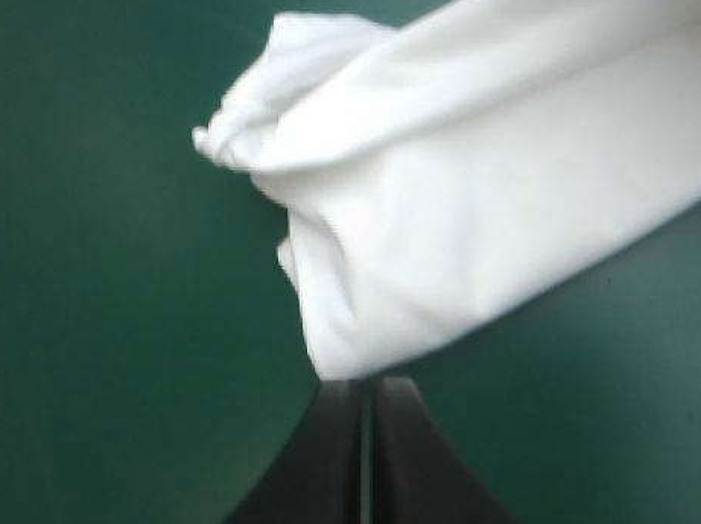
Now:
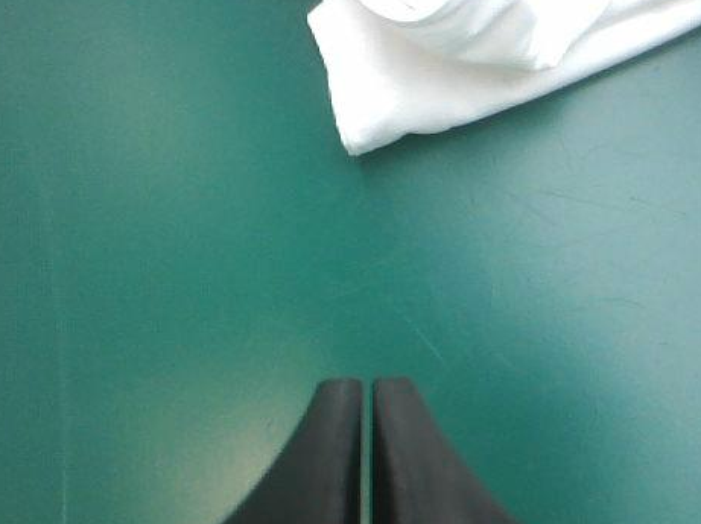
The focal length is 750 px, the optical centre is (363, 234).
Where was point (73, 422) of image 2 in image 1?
out of view
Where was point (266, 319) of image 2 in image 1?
out of view
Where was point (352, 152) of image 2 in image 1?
hidden
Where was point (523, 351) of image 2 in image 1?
out of view
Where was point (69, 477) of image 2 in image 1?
out of view
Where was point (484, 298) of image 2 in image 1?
hidden
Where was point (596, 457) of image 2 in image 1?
out of view
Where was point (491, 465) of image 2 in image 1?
out of view
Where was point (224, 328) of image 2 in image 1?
out of view
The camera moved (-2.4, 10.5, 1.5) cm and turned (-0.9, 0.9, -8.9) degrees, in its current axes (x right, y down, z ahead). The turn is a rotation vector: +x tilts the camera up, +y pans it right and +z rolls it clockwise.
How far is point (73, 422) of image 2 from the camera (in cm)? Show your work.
Same point in image 1: out of view, so can't triangulate
Depth by eye ≈ 36.1 cm
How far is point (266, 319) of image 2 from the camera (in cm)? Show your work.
Same point in image 1: out of view, so can't triangulate
Depth by eye ≈ 34.3 cm
